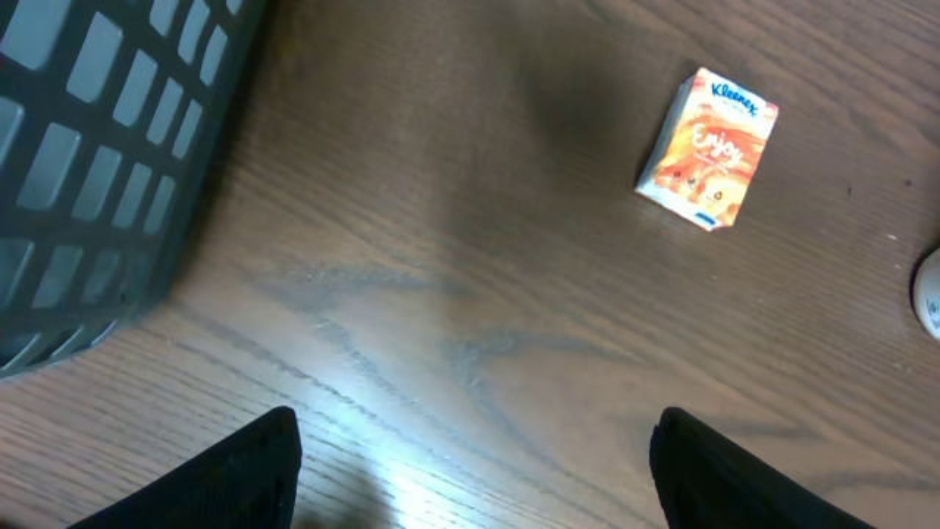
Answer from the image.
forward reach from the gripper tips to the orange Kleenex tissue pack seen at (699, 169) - 175 millimetres
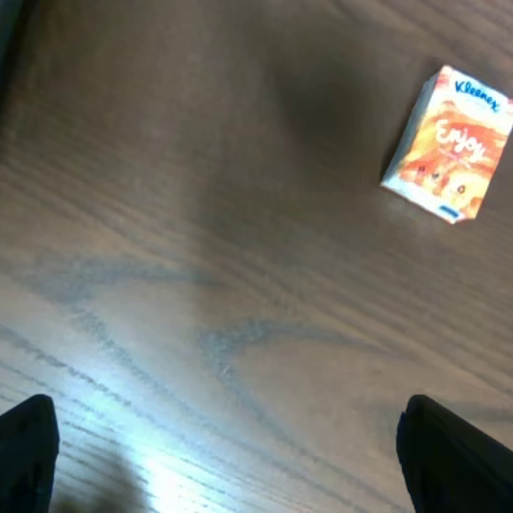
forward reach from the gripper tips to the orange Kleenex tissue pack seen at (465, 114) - 191 millimetres
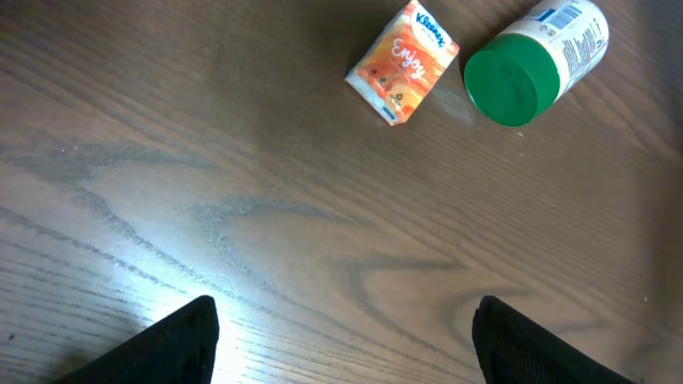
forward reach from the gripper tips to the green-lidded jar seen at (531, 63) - 176 millimetres
